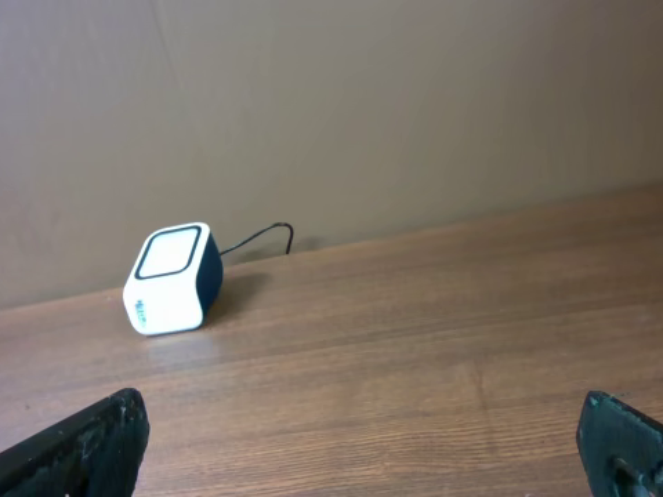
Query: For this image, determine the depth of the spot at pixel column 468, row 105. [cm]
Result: 55.2 centimetres
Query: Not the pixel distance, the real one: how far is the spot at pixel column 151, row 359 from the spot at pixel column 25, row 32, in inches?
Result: 16.3 inches
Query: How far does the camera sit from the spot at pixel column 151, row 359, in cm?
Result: 49.0 centimetres
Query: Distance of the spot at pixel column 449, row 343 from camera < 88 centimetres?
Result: Yes
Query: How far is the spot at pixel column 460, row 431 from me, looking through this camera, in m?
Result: 0.307 metres
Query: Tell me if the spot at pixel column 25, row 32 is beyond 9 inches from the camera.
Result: Yes
